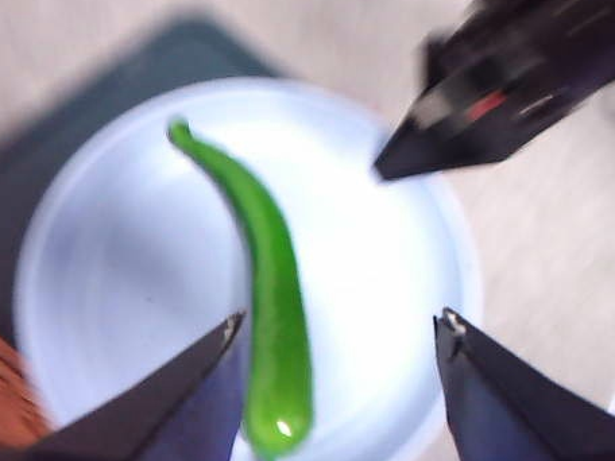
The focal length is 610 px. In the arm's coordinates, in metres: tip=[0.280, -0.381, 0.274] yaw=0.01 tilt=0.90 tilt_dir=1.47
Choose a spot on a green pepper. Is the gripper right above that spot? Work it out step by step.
Green pepper: at (278, 402)
Spot straight below the gripper: (300, 444)
Offset right in the image ~ -0.010 m
Offset up in the image ~ 0.016 m
Image right, in the arm's axes = (cos(yaw), sin(yaw)) = (cos(0.01), sin(0.01)) = (1.000, 0.010)
Image up, in the arm's axes = (-sin(yaw), cos(yaw)) = (-0.010, 1.000)
Move = offset right * image right + offset up * image up = -0.010 * (1.000, 0.010) + 0.016 * (-0.010, 1.000) = (-0.010, 0.016) m
Goal = tip + move = (0.280, -0.381) + (-0.010, 0.016) = (0.270, -0.365) m
Distance to move = sqrt((-0.010)**2 + 0.016**2) = 0.019 m
Lined up (within 0.02 m)? 0.019 < 0.02, so yes
